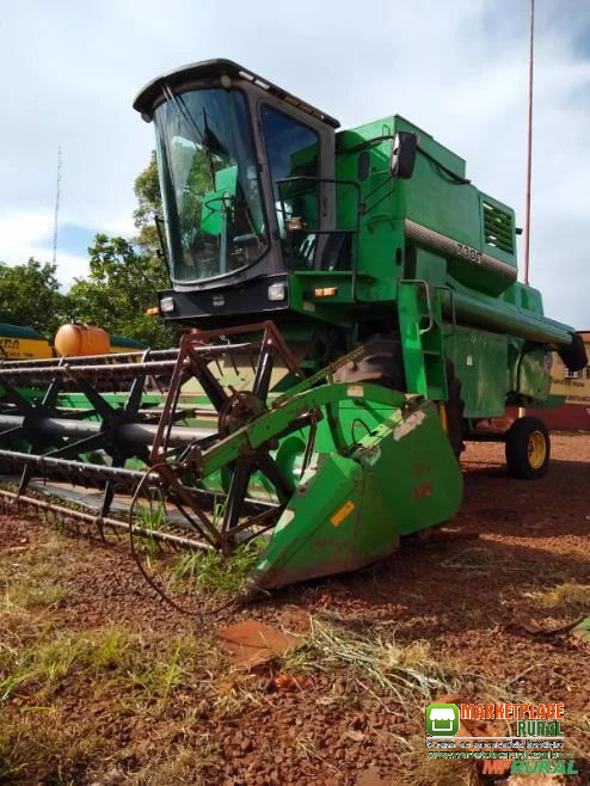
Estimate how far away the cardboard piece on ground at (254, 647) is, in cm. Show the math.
Edges: (232, 661), (299, 635)
Actual span: about 26.4 cm
Span in pixels = sqrt((299 - 232)^2 + (661 - 635)^2) = 72 px
Focal length: about 620 px
Depth = focal length * actual span / span in pixels = 620 * 26.4 / 72 = 227.3 cm
